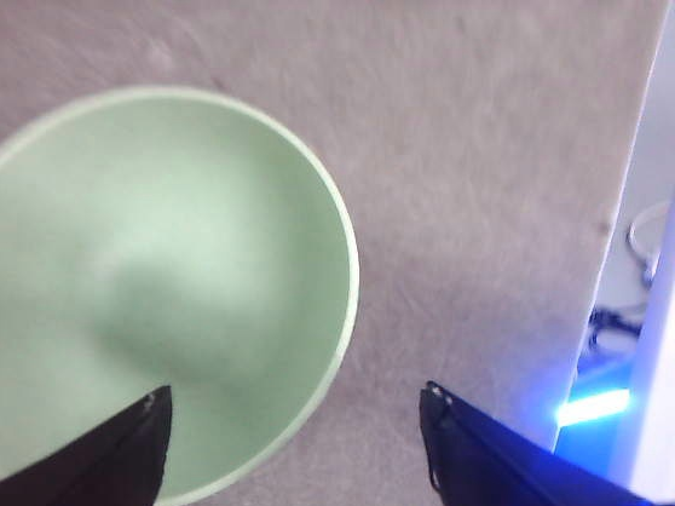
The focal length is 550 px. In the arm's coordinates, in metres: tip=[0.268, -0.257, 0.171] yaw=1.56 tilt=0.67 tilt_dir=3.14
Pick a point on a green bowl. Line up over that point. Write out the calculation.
Green bowl: at (155, 236)
Going straight down, the gripper lands at: (300, 438)
Gap right in the image ~ -0.074 m
Gap up in the image ~ 0.100 m
Image right, in the arm's axes = (cos(yaw), sin(yaw)) = (cos(1.56), sin(1.56)) = (0.011, 1.000)
Image up, in the arm's axes = (-sin(yaw), cos(yaw)) = (-1.000, 0.011)
Move = gap right * image right + gap up * image up = -0.074 * (0.011, 1.000) + 0.100 * (-1.000, 0.011) = (-0.101, -0.073) m
Goal = tip + move = (0.268, -0.257) + (-0.101, -0.073) = (0.167, -0.330) m
Length of the move = sqrt((-0.101)**2 + (-0.073)**2) = 0.125 m
Lined up to begin with (within 0.02 m)? 0.125 >= 0.02, so no
